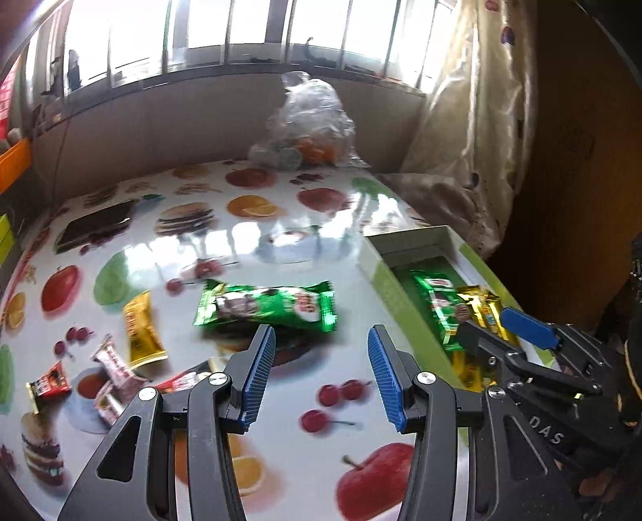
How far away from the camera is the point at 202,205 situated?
34.1 centimetres

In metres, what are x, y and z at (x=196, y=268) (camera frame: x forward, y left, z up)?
(0.254, 0.138, 0.001)

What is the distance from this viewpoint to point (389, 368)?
83mm

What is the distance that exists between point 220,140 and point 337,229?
1.185 feet

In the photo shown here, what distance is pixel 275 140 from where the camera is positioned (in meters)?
0.425

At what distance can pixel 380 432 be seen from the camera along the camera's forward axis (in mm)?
161

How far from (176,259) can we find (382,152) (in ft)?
2.049

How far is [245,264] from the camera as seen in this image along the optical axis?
26.8 cm

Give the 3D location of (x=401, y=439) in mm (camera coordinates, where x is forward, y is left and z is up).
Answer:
(156, -66, -137)

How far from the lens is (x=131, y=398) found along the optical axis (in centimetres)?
13.5

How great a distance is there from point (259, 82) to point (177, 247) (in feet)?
1.354

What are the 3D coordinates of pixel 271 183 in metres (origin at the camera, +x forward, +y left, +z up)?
(0.411, 0.085, 0.151)

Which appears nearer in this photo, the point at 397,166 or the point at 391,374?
the point at 391,374

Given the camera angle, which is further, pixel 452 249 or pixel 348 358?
pixel 452 249

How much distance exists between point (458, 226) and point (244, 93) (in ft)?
2.049

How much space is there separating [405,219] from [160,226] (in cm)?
37.5

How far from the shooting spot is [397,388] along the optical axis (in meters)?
0.072

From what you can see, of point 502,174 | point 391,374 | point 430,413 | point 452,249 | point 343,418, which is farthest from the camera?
point 502,174

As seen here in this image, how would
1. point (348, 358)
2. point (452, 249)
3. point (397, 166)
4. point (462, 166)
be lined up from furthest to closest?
point (397, 166), point (462, 166), point (452, 249), point (348, 358)

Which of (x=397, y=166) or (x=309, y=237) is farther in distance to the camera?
(x=397, y=166)

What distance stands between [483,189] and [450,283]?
414 millimetres

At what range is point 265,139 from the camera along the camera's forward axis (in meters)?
0.430

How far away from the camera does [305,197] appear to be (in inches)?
15.25
